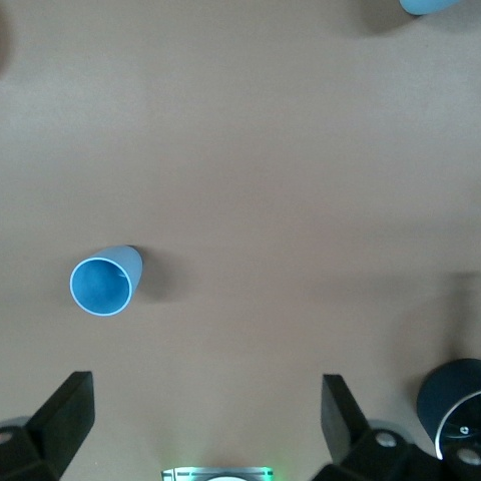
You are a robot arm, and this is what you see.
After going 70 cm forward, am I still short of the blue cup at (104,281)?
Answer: no
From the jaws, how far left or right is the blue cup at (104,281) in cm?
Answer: 17 cm to the left or so.
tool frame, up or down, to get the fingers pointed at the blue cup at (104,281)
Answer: Shift down.
